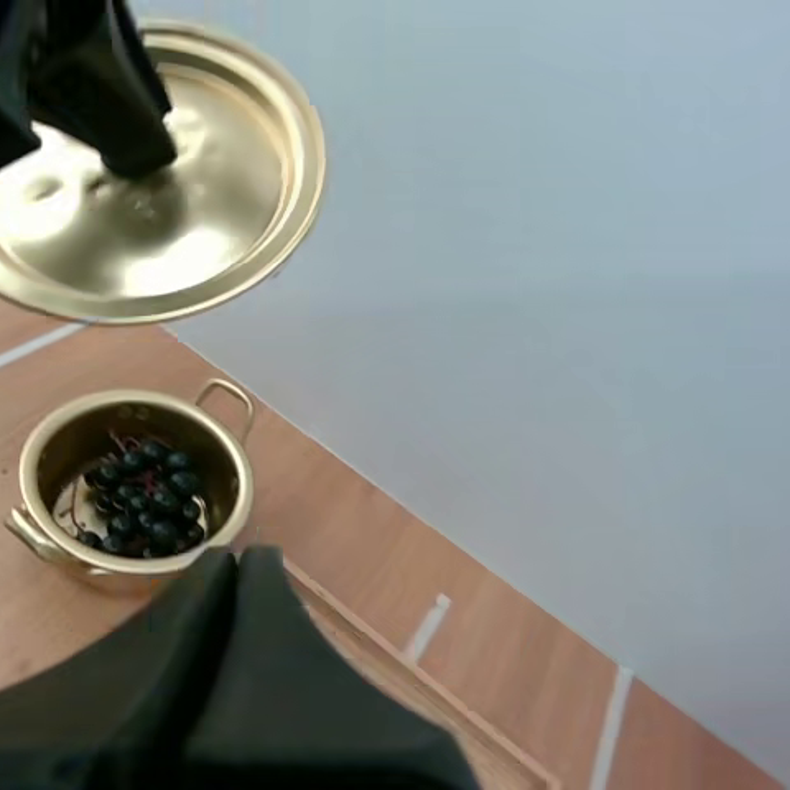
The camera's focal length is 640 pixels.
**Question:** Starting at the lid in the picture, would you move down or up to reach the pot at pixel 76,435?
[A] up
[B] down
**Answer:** [B] down

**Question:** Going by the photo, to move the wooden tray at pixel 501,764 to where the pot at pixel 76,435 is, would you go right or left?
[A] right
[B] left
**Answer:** [B] left

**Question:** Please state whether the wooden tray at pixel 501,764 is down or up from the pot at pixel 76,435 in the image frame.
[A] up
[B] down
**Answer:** [B] down

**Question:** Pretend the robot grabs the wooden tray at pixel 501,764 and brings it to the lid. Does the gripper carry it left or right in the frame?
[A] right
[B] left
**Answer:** [B] left

